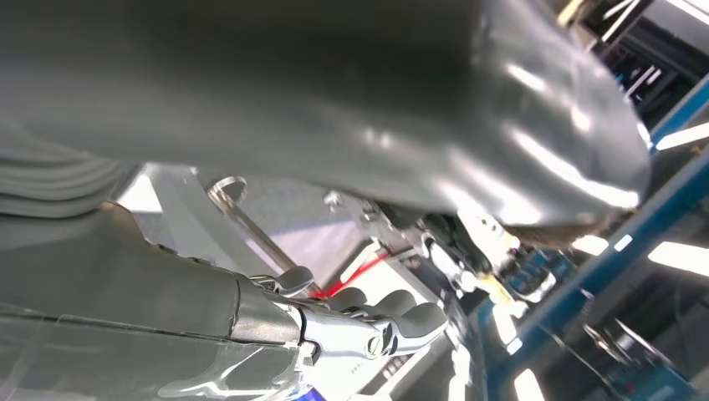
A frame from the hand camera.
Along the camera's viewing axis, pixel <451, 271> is 6.0 feet out.
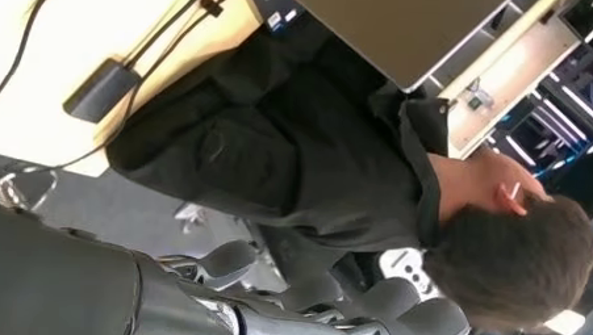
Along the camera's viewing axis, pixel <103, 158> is 2.1 feet out.
